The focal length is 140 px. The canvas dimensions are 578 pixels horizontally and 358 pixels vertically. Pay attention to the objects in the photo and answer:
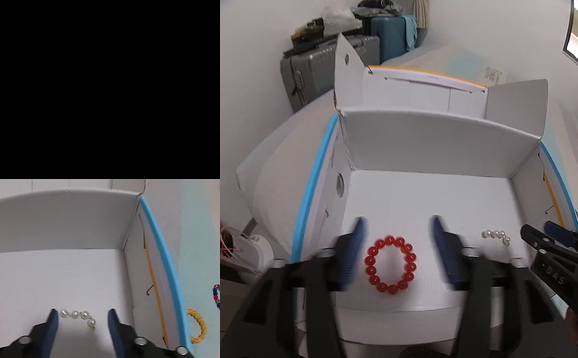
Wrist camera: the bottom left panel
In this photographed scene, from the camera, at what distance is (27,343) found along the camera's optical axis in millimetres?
63

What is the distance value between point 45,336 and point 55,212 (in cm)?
16.5

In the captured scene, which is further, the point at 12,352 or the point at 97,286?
the point at 97,286

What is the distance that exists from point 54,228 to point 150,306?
0.173 metres

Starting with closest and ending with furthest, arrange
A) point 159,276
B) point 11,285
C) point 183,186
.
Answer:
point 159,276
point 11,285
point 183,186

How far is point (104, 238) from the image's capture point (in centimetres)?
23.7

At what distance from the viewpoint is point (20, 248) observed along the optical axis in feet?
0.749

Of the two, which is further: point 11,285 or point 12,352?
point 11,285

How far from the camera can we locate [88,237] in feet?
0.760

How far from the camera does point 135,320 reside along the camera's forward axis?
7.84 inches

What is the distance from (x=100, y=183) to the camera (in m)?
0.350

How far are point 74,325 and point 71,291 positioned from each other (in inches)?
2.09

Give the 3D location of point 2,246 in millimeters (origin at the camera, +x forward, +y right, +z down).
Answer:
(213, -197, -44)

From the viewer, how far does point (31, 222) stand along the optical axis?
0.186 m

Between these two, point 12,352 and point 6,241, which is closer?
point 12,352

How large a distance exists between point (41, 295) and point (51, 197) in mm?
145

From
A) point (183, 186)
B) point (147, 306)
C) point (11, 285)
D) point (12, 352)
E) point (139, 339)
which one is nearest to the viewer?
point (12, 352)

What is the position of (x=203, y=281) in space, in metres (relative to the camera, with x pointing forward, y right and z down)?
(0.268, 0.207, 0.024)

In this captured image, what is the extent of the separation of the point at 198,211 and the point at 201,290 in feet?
1.154

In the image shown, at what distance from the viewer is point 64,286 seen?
0.215 metres

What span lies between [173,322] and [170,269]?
0.147 feet

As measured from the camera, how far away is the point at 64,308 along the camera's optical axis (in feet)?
0.646

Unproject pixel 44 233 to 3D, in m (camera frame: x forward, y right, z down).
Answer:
(0.209, -0.103, -0.058)
